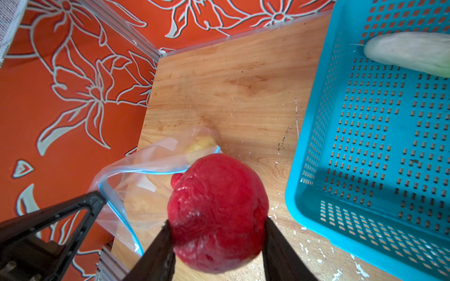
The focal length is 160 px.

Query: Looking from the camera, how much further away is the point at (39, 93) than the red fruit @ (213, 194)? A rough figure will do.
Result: 35 centimetres.
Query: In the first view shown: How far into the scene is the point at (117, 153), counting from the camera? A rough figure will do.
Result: 60 centimetres.
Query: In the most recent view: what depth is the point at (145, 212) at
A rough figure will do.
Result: 51 centimetres.
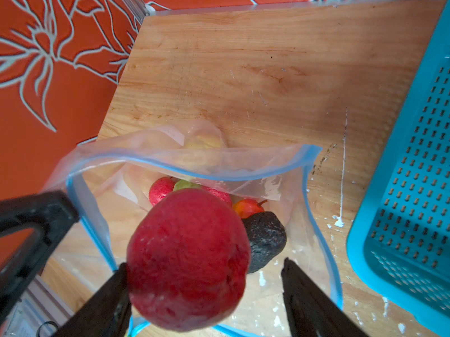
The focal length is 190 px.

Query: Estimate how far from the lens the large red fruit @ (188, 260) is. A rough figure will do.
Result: 8 centimetres.
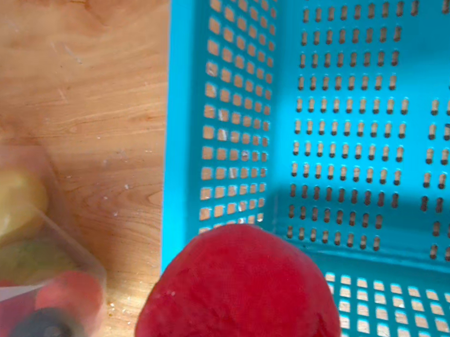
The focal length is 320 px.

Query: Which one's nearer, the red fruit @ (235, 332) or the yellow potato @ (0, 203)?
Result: The red fruit.
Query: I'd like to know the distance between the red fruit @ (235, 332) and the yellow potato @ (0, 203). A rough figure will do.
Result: 31 centimetres.
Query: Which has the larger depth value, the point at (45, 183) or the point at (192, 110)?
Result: The point at (45, 183).
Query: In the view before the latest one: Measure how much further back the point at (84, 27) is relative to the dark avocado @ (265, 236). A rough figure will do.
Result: 24 centimetres.
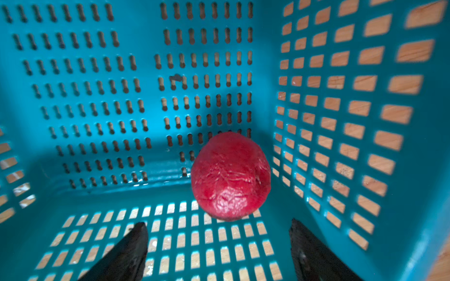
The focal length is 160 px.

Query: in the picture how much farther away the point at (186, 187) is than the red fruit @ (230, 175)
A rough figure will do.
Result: 6 centimetres.
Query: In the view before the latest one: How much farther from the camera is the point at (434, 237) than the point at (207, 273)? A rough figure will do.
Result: 13 centimetres.
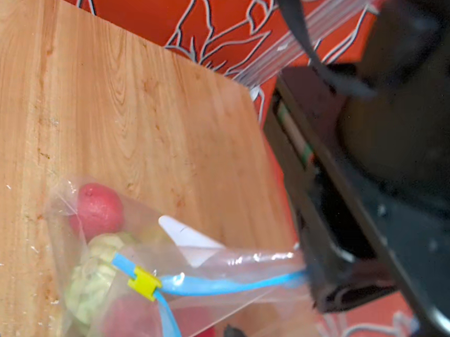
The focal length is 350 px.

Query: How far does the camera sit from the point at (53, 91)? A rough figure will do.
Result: 42 centimetres.
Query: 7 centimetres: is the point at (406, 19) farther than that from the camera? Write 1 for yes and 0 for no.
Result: 1
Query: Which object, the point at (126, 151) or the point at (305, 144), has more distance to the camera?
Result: The point at (126, 151).
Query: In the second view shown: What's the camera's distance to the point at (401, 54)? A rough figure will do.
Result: 32 centimetres.
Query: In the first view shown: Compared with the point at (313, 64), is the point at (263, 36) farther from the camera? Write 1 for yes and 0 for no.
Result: 1
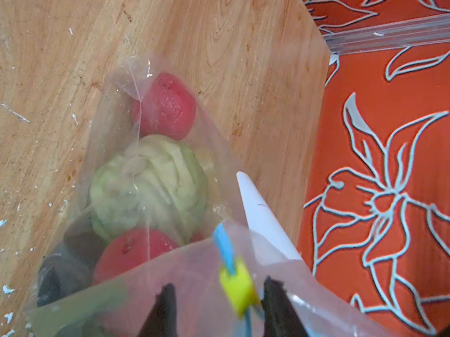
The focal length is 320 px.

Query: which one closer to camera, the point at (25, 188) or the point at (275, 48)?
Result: The point at (25, 188).
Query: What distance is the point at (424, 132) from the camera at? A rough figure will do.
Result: 57 centimetres.
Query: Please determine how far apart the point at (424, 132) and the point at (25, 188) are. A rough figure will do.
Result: 60 centimetres.
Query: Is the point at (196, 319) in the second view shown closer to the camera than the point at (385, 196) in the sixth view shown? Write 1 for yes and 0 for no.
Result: 1
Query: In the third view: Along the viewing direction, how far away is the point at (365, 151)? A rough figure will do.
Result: 23 centimetres.
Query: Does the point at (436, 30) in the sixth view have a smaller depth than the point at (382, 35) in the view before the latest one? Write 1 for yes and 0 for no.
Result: 0
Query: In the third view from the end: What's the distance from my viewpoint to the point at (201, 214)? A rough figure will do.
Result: 14 centimetres.
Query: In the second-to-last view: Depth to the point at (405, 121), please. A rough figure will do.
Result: 11 centimetres.
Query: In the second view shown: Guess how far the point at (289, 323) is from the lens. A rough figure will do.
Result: 9 centimetres.
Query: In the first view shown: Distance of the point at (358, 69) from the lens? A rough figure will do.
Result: 31 centimetres.
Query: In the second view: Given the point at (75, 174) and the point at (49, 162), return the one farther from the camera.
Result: The point at (49, 162).
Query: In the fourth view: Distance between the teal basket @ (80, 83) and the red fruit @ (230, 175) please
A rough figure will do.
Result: 13 centimetres.
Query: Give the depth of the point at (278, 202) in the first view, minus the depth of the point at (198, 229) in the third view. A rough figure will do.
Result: 15 centimetres.
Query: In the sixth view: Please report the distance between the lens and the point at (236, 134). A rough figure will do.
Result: 44 centimetres.
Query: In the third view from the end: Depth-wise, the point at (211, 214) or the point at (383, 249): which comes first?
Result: The point at (383, 249).
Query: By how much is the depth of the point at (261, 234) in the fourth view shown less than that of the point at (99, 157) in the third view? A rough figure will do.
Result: 19 centimetres.
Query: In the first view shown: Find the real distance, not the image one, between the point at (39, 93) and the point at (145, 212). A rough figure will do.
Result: 43 centimetres.
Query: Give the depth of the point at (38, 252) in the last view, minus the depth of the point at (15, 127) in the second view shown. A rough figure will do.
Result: -11 centimetres.
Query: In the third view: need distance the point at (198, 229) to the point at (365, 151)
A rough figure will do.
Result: 13 centimetres.
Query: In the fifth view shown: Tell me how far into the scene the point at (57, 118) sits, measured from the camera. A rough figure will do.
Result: 40 centimetres.
